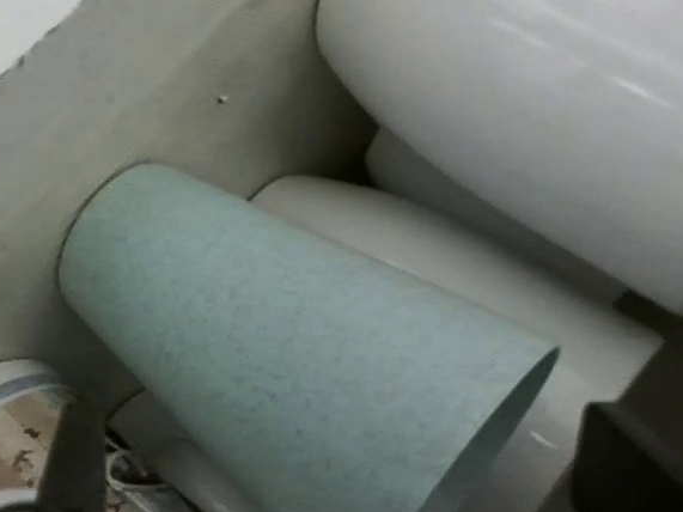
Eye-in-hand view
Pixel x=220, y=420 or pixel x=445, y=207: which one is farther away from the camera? pixel x=445, y=207
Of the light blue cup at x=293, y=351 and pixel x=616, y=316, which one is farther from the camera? pixel x=616, y=316
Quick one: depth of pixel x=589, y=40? approx. 270 mm
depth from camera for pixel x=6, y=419 approx. 236 mm
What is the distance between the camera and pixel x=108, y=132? approx. 246 mm
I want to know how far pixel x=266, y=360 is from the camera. approx. 216 mm
